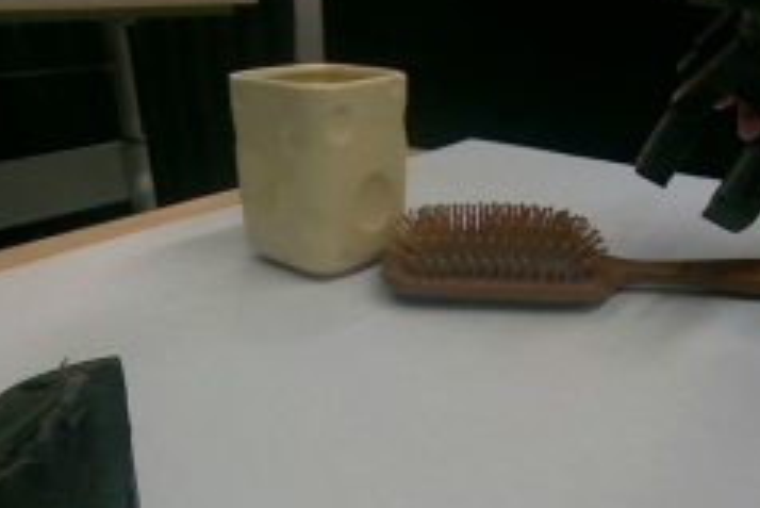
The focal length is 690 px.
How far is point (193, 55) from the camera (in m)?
2.238
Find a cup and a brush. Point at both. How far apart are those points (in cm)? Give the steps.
Cup: at (314, 167), depth: about 37.5 cm
Brush: at (563, 263), depth: about 36.2 cm
Gap across the image: about 14.3 cm
Depth gap = 37.5 - 36.2 = 1.3 cm
Straight-line distance = sqrt(gap across the image^2 + depth gap^2) = sqrt(14.3^2 + 1.3^2) = 14.4 cm
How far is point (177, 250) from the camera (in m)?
0.453
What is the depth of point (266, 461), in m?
0.257
